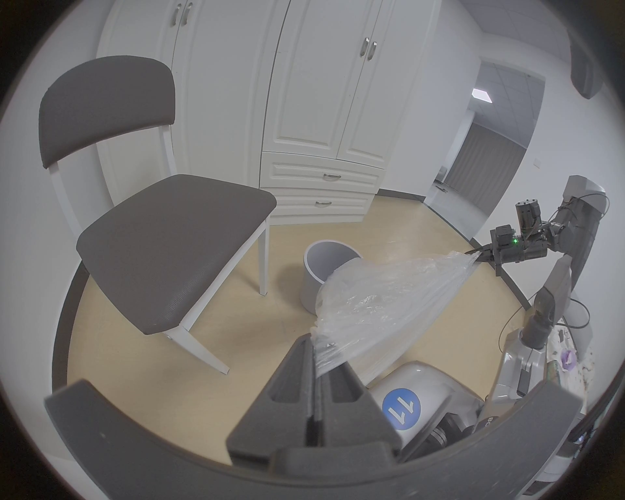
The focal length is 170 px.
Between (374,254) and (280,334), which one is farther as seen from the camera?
(374,254)

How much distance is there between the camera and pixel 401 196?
80.63 inches

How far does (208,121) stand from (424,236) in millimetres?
1798

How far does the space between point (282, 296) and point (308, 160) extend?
669mm

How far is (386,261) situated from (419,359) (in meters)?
0.626

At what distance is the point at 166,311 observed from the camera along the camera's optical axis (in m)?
0.152

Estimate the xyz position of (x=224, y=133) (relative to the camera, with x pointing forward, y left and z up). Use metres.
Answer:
(0.574, 0.371, 0.494)

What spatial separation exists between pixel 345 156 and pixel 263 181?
1.538 feet

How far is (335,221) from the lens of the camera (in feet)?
3.933

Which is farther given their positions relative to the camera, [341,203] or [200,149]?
[341,203]

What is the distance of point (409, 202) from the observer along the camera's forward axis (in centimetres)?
205.4

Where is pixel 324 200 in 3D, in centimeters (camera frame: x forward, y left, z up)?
(102.8, -7.5, 31.3)

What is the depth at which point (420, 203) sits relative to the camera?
221.0cm

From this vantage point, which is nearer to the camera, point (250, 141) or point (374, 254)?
point (250, 141)

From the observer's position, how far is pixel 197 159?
601 millimetres

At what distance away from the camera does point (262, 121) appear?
59.6 cm

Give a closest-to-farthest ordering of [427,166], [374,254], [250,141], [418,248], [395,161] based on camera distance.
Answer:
1. [250,141]
2. [374,254]
3. [418,248]
4. [395,161]
5. [427,166]

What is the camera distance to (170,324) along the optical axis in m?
0.152

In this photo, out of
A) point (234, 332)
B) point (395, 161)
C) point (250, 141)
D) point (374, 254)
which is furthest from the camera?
point (395, 161)

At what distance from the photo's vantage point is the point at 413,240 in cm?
131.6

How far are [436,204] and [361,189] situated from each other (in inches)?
92.34

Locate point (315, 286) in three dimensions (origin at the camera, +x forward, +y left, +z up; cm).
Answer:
(52.8, -1.1, -11.5)

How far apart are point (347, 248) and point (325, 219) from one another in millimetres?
542
